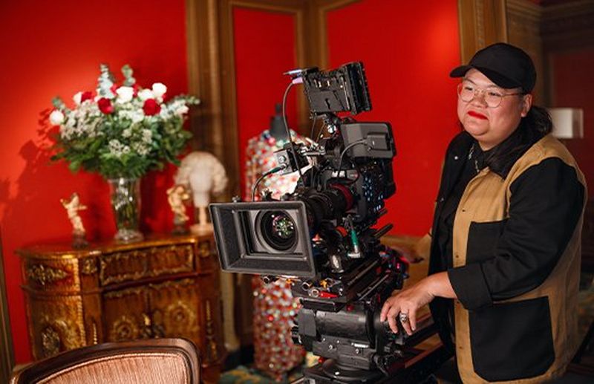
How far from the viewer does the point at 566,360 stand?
1.49 meters

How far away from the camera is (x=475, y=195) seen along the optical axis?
153cm

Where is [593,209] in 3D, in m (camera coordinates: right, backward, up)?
(1.33, -2.51, -0.08)

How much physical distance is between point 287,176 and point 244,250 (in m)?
1.78

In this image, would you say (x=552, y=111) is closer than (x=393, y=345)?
No

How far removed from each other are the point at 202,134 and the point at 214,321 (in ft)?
3.92

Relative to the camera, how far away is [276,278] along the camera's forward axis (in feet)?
4.40

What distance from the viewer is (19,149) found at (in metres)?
3.00

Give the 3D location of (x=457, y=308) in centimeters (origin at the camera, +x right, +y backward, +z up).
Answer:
(46, -159, -33)

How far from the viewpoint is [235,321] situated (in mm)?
3727

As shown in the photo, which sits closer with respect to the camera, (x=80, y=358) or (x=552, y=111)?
(x=80, y=358)

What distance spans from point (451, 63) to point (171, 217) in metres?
1.91

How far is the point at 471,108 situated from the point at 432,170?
1791 mm

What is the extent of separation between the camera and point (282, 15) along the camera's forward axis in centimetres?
390

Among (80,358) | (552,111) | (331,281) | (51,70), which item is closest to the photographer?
(331,281)

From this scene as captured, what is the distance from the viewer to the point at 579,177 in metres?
1.42

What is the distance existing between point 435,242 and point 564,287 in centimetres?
38

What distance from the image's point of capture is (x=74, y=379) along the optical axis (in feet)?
4.88

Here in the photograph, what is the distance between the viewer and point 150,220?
3451 mm

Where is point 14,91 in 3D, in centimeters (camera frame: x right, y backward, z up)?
(-151, -298, 54)

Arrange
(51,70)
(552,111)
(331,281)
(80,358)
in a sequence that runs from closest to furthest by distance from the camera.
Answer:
(331,281) < (80,358) < (552,111) < (51,70)

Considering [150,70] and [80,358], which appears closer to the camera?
[80,358]

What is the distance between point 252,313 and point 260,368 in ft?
1.50
